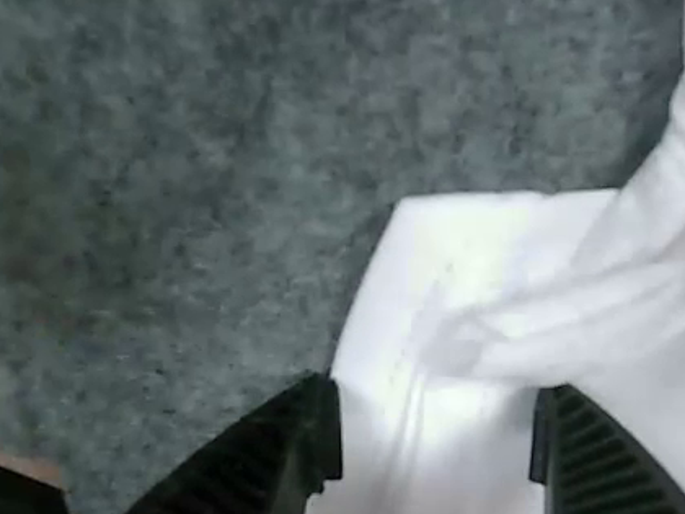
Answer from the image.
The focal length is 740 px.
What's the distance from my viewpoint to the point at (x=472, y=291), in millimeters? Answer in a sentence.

The distance between the camera and the point at (x=472, y=291) comes out to 107 mm.

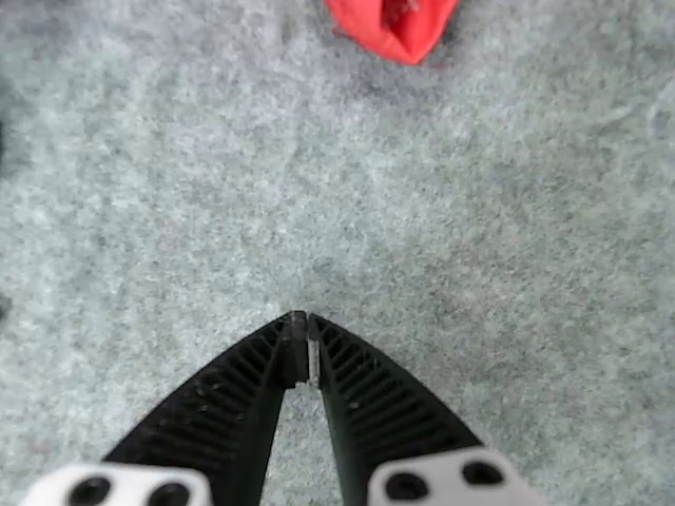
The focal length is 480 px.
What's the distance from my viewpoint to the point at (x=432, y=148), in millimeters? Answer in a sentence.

The distance between the camera and the point at (x=432, y=148) comes out to 116 mm.

